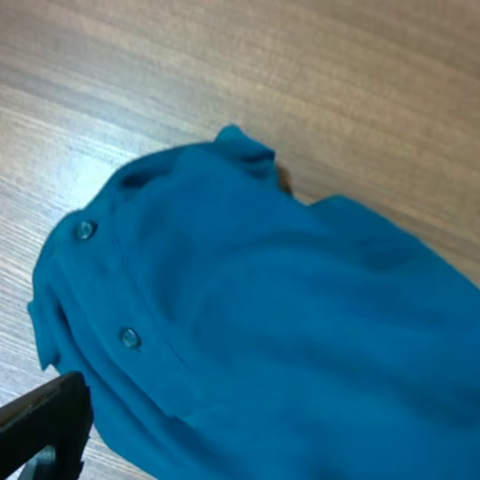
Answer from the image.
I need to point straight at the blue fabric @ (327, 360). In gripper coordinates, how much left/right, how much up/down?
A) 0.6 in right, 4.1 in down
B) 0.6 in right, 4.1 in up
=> A
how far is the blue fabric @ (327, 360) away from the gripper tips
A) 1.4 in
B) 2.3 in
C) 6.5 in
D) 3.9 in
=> C
